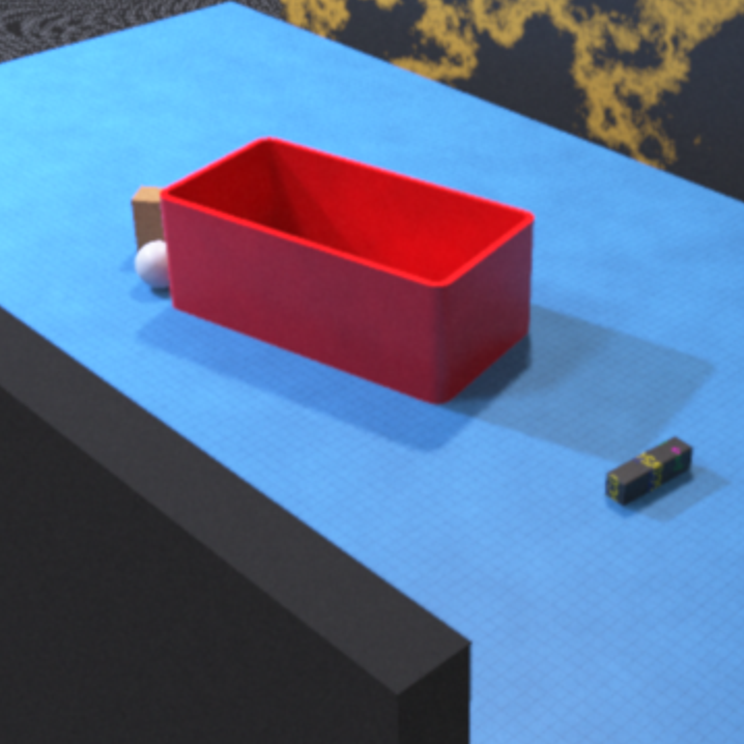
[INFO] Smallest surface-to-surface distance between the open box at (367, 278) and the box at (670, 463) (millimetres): 159
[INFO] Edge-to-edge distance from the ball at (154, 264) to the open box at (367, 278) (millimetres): 7
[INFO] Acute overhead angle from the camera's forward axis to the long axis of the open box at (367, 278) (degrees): 54
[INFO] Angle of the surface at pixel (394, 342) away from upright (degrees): 0
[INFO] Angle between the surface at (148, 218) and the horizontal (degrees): 90
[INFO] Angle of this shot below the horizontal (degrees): 33
